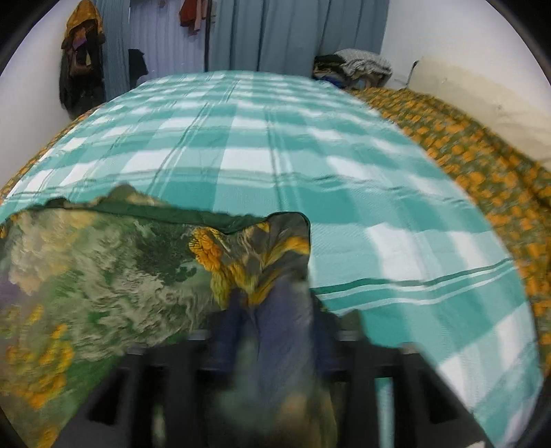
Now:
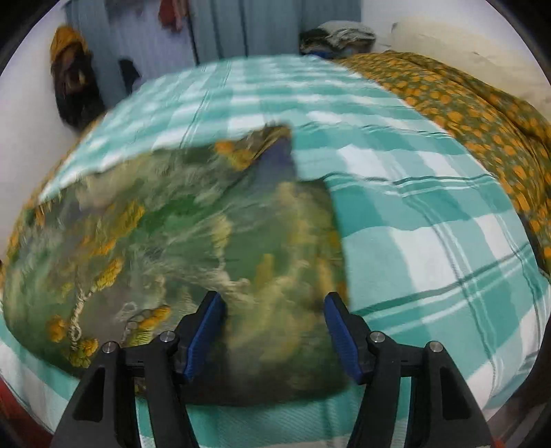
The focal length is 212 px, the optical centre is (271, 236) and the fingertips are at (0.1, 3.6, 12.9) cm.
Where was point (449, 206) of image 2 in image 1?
[475, 311]
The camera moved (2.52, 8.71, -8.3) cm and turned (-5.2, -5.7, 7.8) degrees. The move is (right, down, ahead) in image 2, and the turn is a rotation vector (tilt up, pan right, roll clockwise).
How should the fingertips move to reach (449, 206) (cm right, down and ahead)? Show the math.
Match in image 1: (475, 311)
Lens distortion: too large to triangulate
Depth by eye ≈ 20.3 cm
Right of the camera ≈ 23.6 cm
Down from the camera ≈ -3.9 cm
Offset = (right, down, depth) - fingertips = (23.6, -3.9, 20.3) - (0.1, 3.6, 12.9) = (23.5, -7.5, 7.4) cm
Between the fingers? no
